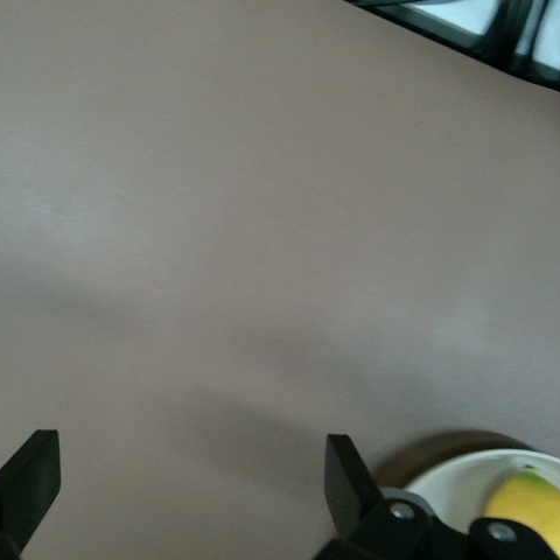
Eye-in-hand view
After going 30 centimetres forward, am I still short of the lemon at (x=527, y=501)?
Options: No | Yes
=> No
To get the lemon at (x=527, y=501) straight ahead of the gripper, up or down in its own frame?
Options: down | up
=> down
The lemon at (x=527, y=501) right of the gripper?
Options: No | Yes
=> Yes
